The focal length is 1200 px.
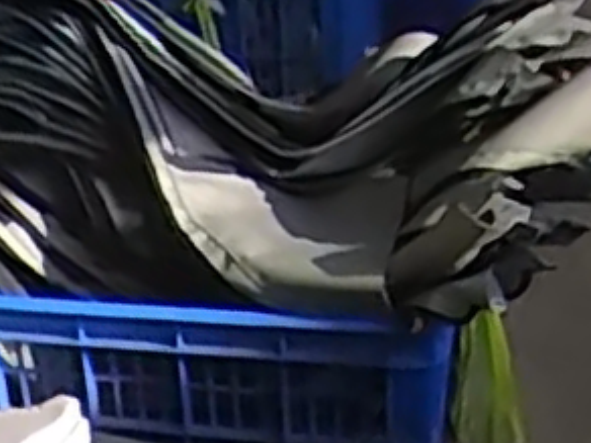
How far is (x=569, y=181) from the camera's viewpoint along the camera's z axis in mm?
1495

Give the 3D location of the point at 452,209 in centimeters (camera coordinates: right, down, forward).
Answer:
(15.9, -1.2, 127.2)

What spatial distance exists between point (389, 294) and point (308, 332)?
11.5cm

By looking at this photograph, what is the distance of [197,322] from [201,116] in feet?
1.081

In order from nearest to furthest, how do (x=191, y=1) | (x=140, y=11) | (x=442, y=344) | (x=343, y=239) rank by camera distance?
(x=442, y=344) < (x=343, y=239) < (x=140, y=11) < (x=191, y=1)

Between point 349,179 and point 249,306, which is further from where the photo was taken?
point 349,179

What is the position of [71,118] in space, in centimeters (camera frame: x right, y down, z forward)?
(-27.9, -13.0, 149.6)

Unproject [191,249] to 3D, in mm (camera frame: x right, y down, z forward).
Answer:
(-118, 32, 1366)

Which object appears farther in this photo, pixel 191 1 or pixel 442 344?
pixel 191 1

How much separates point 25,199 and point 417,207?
1.603 ft

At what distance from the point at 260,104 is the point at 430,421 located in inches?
19.67

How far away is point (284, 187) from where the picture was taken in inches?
59.55

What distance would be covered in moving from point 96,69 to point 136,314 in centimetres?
35.6

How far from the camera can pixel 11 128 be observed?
4.852ft

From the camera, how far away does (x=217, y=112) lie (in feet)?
5.103

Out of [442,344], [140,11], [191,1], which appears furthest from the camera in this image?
[191,1]

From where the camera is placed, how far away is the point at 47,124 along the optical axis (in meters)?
1.493

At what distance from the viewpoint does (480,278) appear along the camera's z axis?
1257mm

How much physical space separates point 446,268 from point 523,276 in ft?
0.267

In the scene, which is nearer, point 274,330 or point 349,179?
point 274,330

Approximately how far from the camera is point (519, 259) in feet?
4.124

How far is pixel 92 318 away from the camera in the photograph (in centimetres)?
134.4

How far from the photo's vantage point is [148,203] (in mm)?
1445
